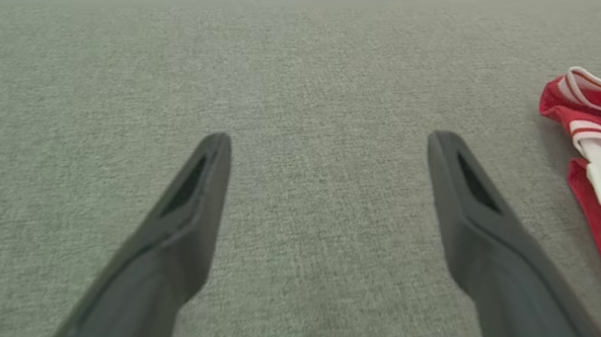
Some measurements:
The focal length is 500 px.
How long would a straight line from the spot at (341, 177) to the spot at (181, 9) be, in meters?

about 0.202 meters

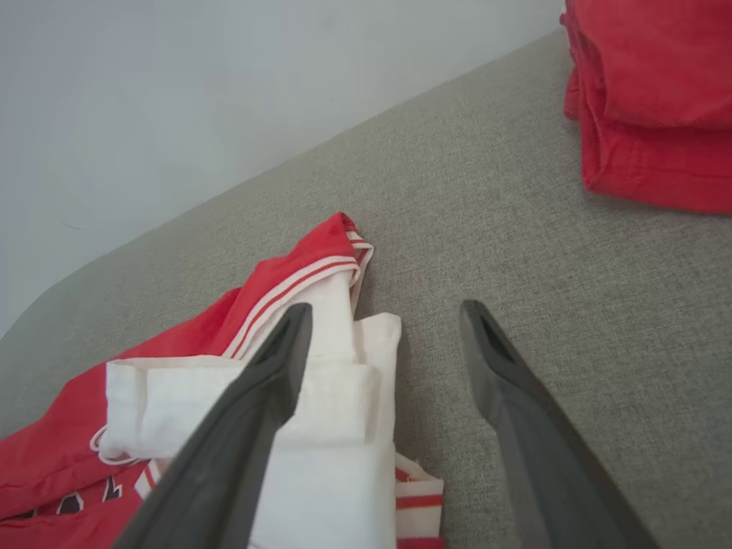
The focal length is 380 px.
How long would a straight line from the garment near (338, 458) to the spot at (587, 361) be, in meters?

about 0.086 meters

